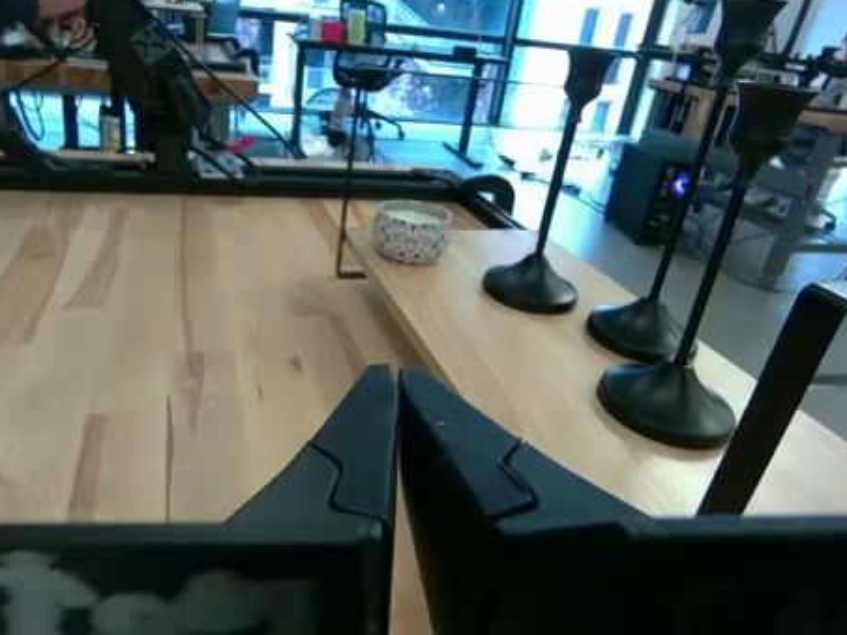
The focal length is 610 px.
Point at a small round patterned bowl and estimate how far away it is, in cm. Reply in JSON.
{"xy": [411, 221], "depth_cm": 50.4}
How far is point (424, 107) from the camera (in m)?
4.070
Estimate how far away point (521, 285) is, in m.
0.429
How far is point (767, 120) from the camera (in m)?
0.257
